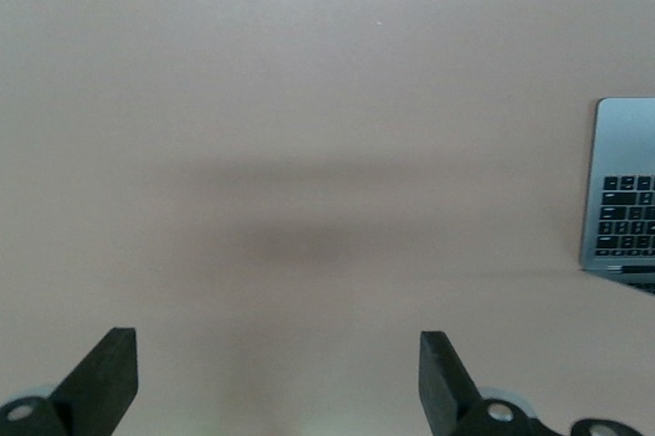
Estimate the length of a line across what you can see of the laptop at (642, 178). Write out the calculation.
Physical size ~ 23.6 cm
Endpoints: (642, 98), (642, 290)
Apparent size = 290 - 98 = 192 px
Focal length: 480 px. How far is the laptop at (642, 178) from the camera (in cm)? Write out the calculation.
Depth = focal length * physical size / apparent size = 480 * 23.6 / 192 = 59.0 cm
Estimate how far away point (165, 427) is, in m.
0.649
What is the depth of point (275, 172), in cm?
57.1
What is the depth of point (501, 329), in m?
0.607
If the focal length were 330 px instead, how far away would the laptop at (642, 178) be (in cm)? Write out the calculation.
Depth = focal length * physical size / apparent size = 330 * 23.6 / 192 = 40.6 cm
